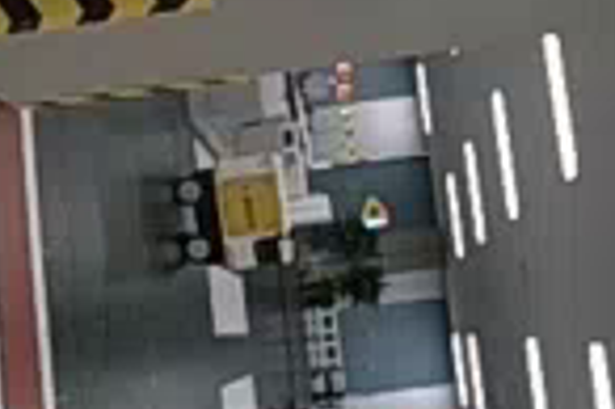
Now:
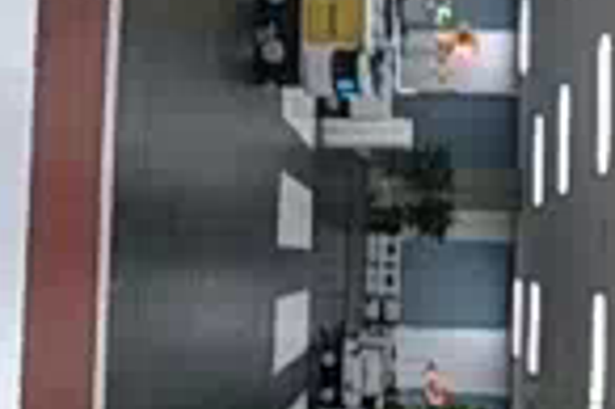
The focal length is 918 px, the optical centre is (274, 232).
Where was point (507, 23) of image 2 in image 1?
[406, 88]
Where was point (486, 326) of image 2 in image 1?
[431, 383]
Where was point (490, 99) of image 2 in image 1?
[401, 162]
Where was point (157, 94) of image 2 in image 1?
[79, 210]
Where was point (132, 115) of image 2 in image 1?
[57, 234]
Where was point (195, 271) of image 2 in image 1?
[137, 374]
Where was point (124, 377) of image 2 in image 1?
out of view
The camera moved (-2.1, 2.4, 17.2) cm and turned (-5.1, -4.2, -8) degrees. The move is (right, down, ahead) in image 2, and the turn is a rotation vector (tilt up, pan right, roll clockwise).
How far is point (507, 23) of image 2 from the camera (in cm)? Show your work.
In image 1: (406, 88)
Lens distortion: small
Corrected for the turn = (406, 88) rotated by (5.1, 4.2, 8) degrees = (504, 26)
Disparity in x = 504 - 507 = -3 px, too small to triangulate
Depth ≈ 1211.6 cm
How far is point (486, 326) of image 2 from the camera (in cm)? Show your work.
In image 1: (431, 383)
Lens distortion: small
Corrected for the turn = (431, 383) rotated by (5.1, 4.2, 8) degrees = (482, 327)
Disparity in x = 482 - 486 = -4 px, too small to triangulate
Depth ≈ 1250.1 cm
